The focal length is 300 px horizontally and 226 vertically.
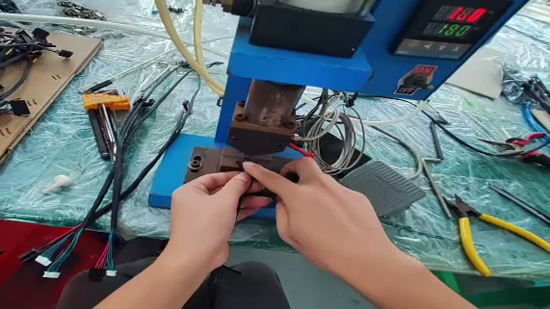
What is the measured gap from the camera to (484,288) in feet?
3.797

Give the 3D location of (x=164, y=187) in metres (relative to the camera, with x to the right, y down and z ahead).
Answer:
(-0.124, 0.050, 0.324)

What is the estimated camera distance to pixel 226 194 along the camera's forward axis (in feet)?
0.883

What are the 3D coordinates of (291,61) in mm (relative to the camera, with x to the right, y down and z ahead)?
(9, -68, 168)

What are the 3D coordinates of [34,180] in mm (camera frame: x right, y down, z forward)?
(-275, 41, 309)

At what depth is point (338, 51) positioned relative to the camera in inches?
6.80

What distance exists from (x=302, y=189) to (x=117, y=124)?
0.979 feet

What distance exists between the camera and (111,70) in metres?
0.499

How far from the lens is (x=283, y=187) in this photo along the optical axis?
27.5cm

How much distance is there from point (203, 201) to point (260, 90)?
13.5cm

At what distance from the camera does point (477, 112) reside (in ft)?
2.138

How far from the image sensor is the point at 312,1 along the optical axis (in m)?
0.157

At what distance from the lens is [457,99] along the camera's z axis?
0.672m

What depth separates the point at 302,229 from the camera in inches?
9.91

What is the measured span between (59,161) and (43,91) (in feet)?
0.554
